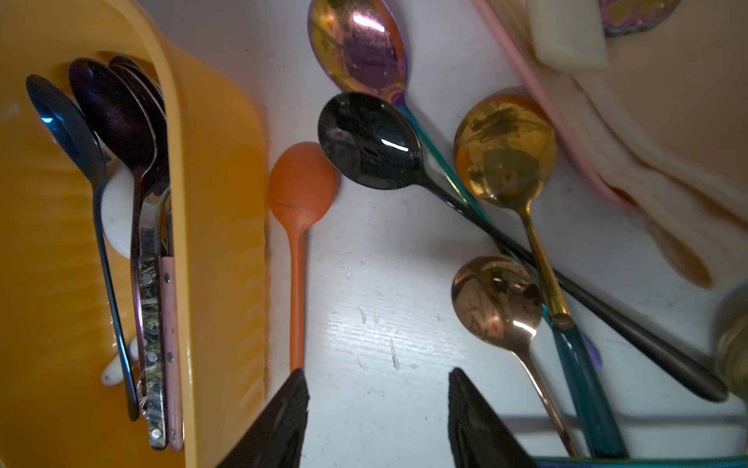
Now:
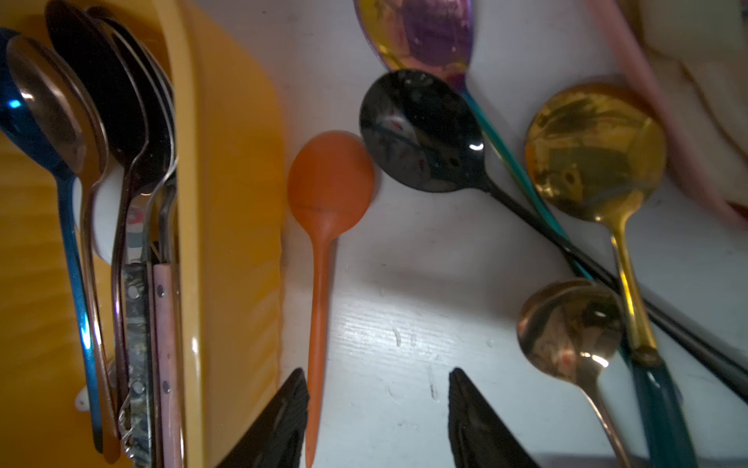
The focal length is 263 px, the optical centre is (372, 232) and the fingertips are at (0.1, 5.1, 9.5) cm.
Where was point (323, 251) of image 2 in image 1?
[298, 241]
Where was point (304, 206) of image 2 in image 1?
[280, 204]
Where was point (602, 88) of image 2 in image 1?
[510, 99]
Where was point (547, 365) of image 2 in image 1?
[478, 330]
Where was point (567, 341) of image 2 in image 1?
[492, 309]
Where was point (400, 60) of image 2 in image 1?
[348, 84]
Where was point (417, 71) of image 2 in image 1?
[356, 92]
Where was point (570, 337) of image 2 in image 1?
[495, 305]
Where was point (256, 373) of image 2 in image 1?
[241, 341]
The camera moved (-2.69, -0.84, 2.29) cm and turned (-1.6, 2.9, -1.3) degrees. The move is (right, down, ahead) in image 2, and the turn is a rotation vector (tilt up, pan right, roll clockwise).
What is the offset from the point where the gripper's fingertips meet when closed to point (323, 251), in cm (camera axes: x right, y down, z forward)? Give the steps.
Same point in image 1: (298, 241)
Lens distortion: small
Corrected for the turn = (298, 241) rotated by (1.6, -2.9, 1.3) degrees = (283, 232)
Shift in x = 283 − 323 = -40 px
Pixels from centre = 283 − 372 = -89 px
Depth = (focal length × move right − pixels from centre × move ahead) ÷ shift = (263 × (-2.69) − (-89) × 2.29) ÷ (-40) = (-707.47 − (-203.81)) ÷ (-40) = -503.66 ÷ (-40) = 12.6 cm
Right of the camera = (x − centre x) × depth ÷ focal length = (323 − 372) × 12.6 ÷ 263 = -2.3 cm
Down from the camera = (y − centre y) × depth ÷ focal length = (251 − 232) × 12.6 ÷ 263 = 0.9 cm
From the fingertips = (right, down, depth) − fingertips = (-2.3, 0.9, 12.6) − (0.1, 5.1, 9.5) = (-2.4, -4.2, 3.1) cm
Between the fingers? no
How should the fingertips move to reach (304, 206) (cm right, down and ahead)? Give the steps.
Same point in image 1: (280, 204)
Lens distortion: small
Corrected for the turn = (280, 204) rotated by (1.6, -2.9, 1.3) degrees = (265, 194)
Shift in x = 265 − 304 = -39 px
Pixels from centre = 265 − 372 = -107 px
Depth = (focal length × move right − pixels from centre × move ahead) ÷ shift = (263 × (-2.69) − (-107) × 2.29) ÷ (-39) = (-707.47 − (-245.03)) ÷ (-39) = -462.44 ÷ (-39) = 11.9 cm
Right of the camera = (x − centre x) × depth ÷ focal length = (304 − 372) × 11.9 ÷ 263 = -3.1 cm
Down from the camera = (y − centre y) × depth ÷ focal length = (206 − 232) × 11.9 ÷ 263 = -1.2 cm
From the fingertips = (right, down, depth) − fingertips = (-3.1, -1.2, 11.9) − (0.1, 5.1, 9.5) = (-3.2, -6.3, 2.4) cm
Between the fingers? no
